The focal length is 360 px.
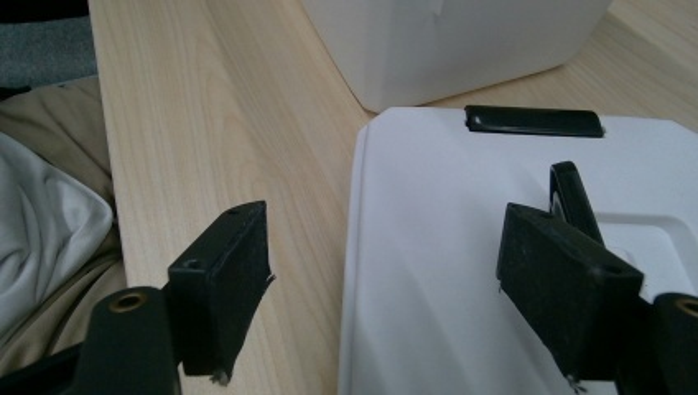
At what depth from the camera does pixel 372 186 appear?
163 millimetres

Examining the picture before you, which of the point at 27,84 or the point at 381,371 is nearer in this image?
the point at 381,371

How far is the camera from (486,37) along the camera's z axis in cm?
18.9

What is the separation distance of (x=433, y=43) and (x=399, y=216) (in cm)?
9.1

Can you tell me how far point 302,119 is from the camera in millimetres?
219

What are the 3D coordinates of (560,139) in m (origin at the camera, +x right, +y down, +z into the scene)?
(0.106, -0.029, 0.177)

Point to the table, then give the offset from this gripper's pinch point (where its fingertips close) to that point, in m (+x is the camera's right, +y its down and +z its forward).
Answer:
(204, 124), offset (-0.096, -0.051, 0.103)

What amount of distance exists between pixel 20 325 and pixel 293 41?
10.24 inches

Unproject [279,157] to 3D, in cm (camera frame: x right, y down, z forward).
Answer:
(-3.9, -2.3, 20.3)

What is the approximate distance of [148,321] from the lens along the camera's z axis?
0.198ft

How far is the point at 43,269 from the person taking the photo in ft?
0.814

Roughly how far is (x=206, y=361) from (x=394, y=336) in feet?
0.247

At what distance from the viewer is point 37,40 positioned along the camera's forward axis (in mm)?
1148

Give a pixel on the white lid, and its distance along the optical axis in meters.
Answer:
(460, 247), 0.147 meters

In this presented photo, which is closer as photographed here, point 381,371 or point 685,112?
point 381,371

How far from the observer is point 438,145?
0.175 meters

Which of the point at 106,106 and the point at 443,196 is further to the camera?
the point at 106,106

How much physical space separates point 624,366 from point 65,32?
62.26 inches

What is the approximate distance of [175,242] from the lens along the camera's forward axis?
0.176 meters
